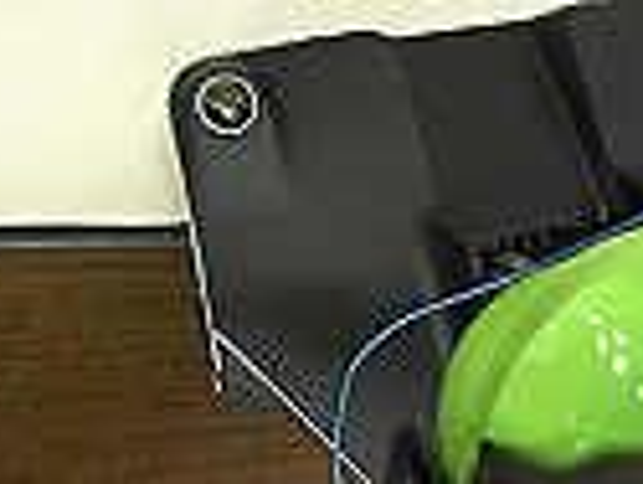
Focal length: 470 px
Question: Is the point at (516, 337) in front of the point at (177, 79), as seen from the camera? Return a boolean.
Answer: True

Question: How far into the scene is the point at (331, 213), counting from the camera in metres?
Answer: 0.42 meters.

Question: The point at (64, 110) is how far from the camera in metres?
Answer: 0.69 meters.

